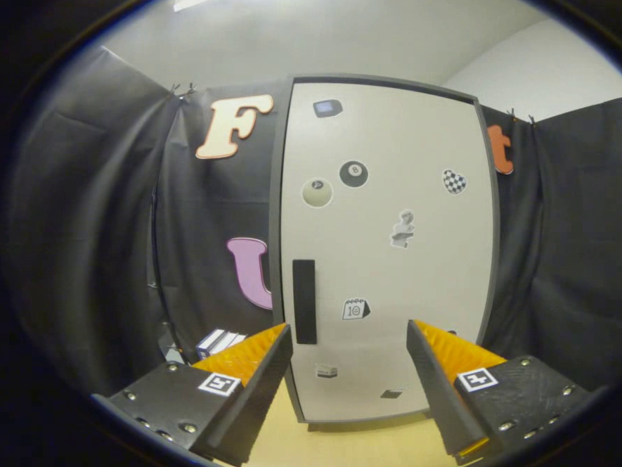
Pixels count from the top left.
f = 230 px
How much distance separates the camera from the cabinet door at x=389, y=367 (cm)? 31.9
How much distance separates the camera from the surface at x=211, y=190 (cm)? 76.6
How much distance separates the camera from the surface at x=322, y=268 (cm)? 32.1
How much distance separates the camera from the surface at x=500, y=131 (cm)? 71.0
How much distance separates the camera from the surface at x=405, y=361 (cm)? 31.6
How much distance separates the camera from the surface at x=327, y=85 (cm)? 32.2
